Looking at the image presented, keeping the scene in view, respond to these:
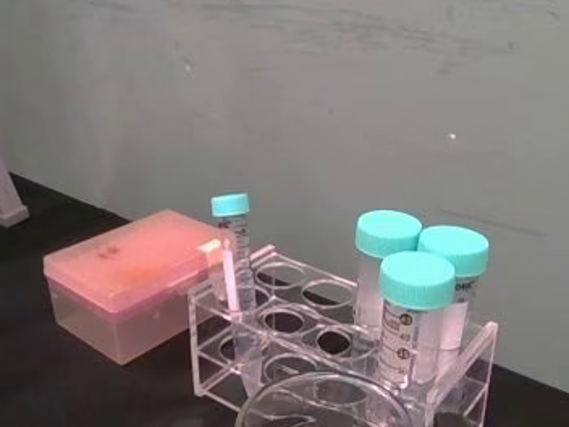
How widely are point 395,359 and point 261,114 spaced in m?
0.594

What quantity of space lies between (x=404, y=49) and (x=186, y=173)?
426 mm

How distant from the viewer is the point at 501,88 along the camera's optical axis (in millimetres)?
641

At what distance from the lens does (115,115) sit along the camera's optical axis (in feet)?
3.462

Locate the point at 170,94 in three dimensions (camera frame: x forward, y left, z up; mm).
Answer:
(951, 171, 178)

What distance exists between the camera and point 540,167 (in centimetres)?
64.4

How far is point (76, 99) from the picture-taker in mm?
1107

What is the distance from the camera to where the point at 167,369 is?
41.3 centimetres

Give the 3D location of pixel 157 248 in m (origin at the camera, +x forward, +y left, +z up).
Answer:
(0.456, 0.091, -0.025)

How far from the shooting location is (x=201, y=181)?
3.195ft

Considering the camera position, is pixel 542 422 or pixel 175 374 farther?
pixel 175 374

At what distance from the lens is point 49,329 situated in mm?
455

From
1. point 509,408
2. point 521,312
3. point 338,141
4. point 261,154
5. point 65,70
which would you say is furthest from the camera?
point 65,70

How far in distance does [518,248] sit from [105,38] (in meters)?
0.697

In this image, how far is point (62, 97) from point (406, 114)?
688 mm

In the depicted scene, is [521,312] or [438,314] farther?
[521,312]

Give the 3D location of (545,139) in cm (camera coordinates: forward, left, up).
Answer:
(63.2, -25.8, 7.3)

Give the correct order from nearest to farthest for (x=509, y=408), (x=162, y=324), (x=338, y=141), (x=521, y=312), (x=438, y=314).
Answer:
(x=438, y=314) → (x=509, y=408) → (x=162, y=324) → (x=521, y=312) → (x=338, y=141)

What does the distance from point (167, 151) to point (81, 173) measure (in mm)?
266

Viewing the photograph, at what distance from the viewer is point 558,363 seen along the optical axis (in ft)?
2.308

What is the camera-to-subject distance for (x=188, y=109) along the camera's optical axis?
3.079 ft

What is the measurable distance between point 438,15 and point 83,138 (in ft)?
2.336
